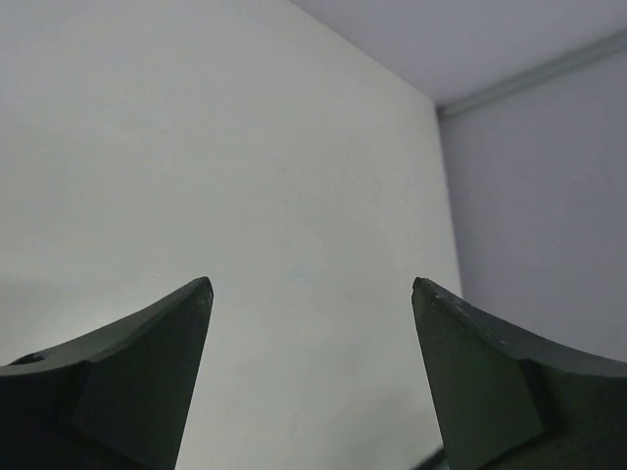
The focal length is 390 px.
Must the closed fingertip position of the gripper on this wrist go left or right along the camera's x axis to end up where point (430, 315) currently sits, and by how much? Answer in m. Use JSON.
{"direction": "right", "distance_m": 0.040}

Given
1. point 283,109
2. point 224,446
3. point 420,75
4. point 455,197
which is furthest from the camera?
point 455,197

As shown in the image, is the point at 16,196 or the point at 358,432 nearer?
the point at 16,196

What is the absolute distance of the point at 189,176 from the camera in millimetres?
375

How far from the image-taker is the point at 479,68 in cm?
74.4

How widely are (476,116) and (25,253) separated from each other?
85.7cm

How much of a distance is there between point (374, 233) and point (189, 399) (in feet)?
1.626

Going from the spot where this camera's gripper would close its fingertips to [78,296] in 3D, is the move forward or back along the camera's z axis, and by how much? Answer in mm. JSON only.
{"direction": "forward", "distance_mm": 139}

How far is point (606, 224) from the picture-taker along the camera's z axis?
2.264 feet

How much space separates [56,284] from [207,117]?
216 millimetres

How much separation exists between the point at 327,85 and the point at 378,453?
0.527 meters

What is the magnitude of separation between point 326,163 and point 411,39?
0.967 ft

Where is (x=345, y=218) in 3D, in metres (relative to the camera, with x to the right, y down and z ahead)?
(0.043, -0.032, 0.548)

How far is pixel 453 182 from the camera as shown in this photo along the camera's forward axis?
87.6 centimetres

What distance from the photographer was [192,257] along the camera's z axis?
0.364 metres

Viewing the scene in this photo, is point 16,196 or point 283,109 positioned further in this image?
point 283,109

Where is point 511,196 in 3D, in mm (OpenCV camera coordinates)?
(411, -93, 796)

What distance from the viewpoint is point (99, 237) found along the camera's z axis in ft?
1.003

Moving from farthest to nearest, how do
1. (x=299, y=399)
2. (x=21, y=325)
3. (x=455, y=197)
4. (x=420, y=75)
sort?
(x=455, y=197) > (x=420, y=75) > (x=299, y=399) > (x=21, y=325)

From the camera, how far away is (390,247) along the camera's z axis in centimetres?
62.5

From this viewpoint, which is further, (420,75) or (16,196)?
(420,75)

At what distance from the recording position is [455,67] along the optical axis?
0.738m

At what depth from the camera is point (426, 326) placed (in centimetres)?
13.1

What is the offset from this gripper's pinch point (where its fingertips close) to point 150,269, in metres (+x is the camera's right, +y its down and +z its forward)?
(-0.141, 0.008, 0.183)

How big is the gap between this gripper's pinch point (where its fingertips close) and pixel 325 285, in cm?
34.9

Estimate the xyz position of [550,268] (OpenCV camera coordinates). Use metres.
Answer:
(0.460, 0.054, 0.745)

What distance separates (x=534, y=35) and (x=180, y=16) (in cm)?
59.8
